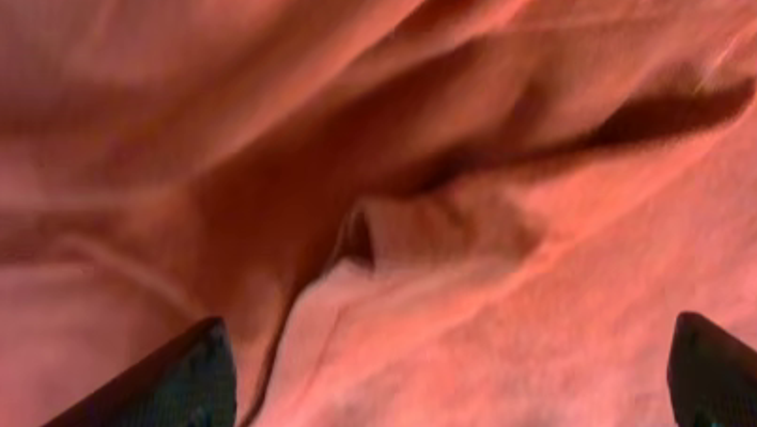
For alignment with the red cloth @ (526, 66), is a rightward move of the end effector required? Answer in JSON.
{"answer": true}

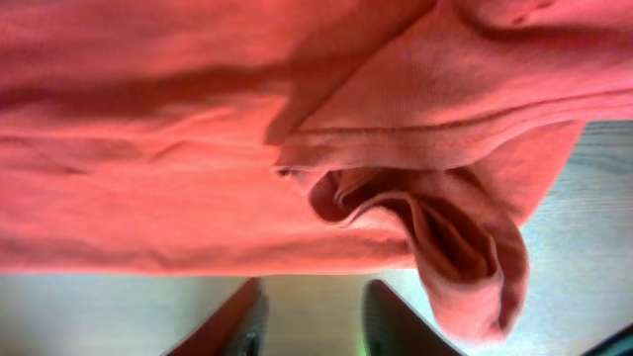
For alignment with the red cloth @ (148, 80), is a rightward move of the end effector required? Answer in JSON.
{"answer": false}

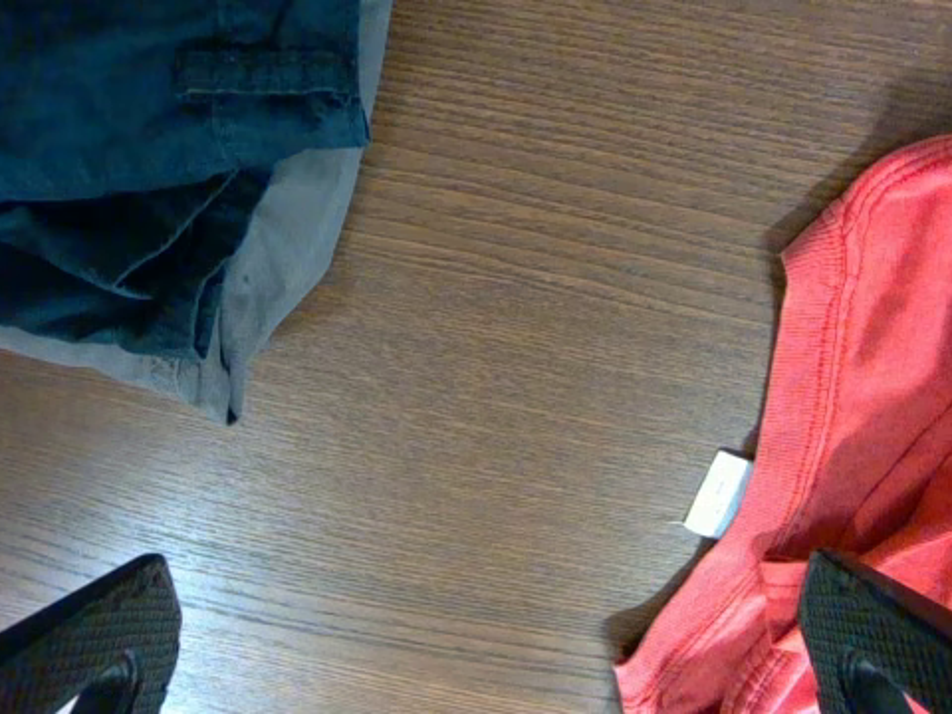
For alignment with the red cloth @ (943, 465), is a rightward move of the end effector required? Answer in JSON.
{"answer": true}

